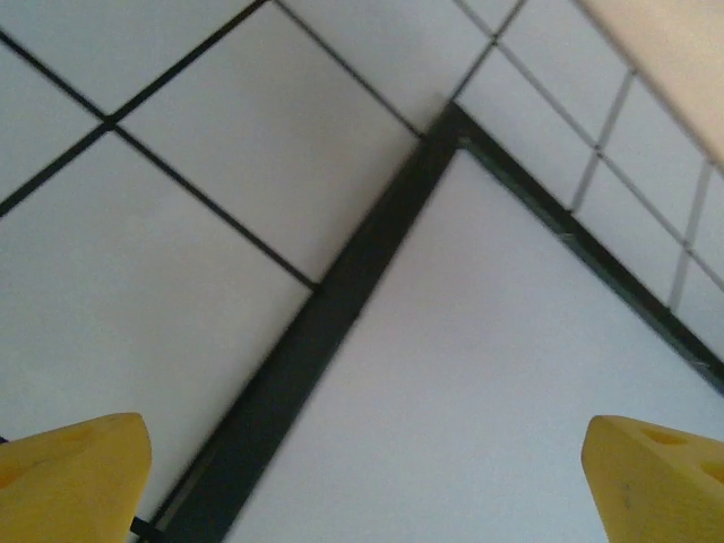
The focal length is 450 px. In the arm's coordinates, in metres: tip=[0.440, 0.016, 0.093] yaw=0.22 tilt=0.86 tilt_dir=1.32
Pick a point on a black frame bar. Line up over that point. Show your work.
Black frame bar: pixel (207, 498)
Spot straight below the gripper: (262, 423)
Error right in the image ≈ -0.018 m
Error up in the image ≈ -0.024 m
Image right, in the arm's axes = (cos(yaw), sin(yaw)) = (cos(0.22), sin(0.22)) = (0.976, 0.218)
Image up, in the arm's axes = (-sin(yaw), cos(yaw)) = (-0.218, 0.976)
Move = error right × image right + error up × image up = -0.018 × (0.976, 0.218) + (-0.024) × (-0.218, 0.976) = (-0.012, -0.027) m
Target = tip + move = (0.440, 0.016) + (-0.012, -0.027) = (0.428, -0.011) m
Length of the move = √((-0.012)² + (-0.027)²) = 0.030 m
Lined up already (within 0.02 m)? 0.030 ≥ 0.02, so no
